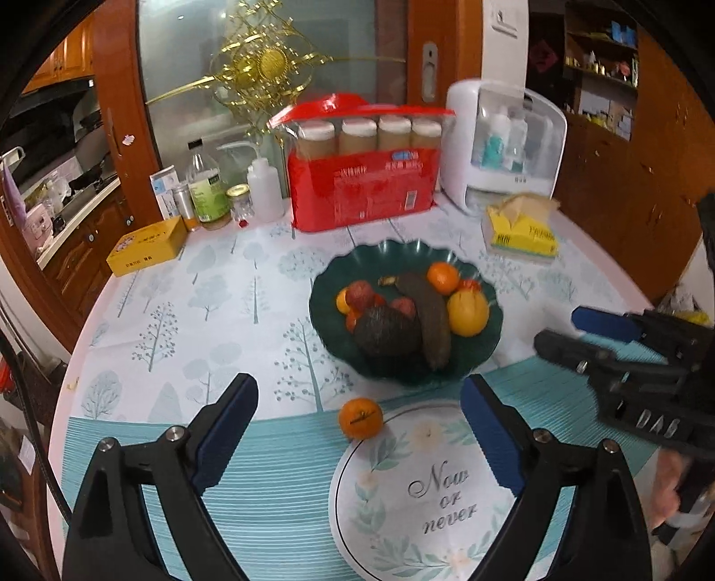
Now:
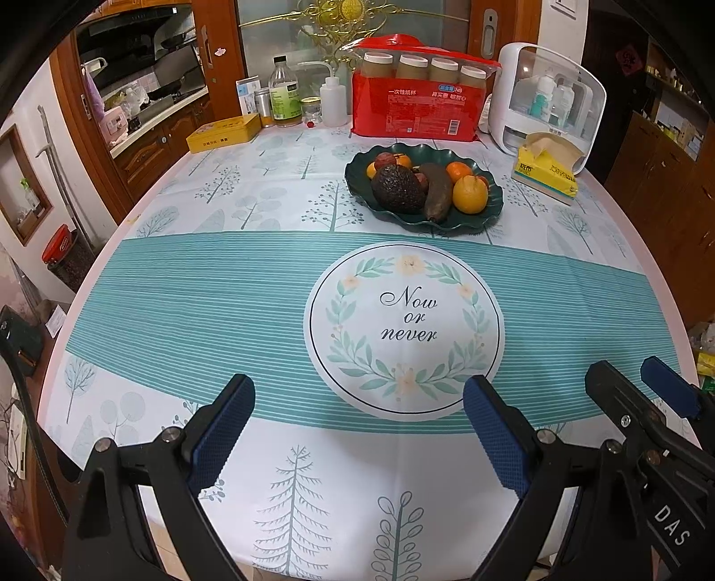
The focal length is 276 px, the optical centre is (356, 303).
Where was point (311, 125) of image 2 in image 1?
[243, 224]
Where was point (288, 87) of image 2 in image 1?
[210, 180]
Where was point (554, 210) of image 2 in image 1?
[540, 280]
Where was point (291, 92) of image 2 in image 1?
[214, 186]
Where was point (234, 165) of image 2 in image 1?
[166, 301]
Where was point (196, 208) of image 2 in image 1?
[139, 380]
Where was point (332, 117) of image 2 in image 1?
[267, 209]
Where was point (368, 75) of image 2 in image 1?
[308, 158]
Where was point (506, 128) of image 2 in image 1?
[468, 188]
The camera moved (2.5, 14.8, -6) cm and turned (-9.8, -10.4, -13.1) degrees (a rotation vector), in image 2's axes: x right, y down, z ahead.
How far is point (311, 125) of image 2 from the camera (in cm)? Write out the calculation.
In image 1: (243, 224)
Lens distortion: too large to triangulate
Depth by eye ~ 56.2 cm
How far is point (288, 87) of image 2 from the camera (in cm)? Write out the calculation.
In image 1: (210, 180)
Lens distortion: too large to triangulate
Depth by eye ~ 49.1 cm
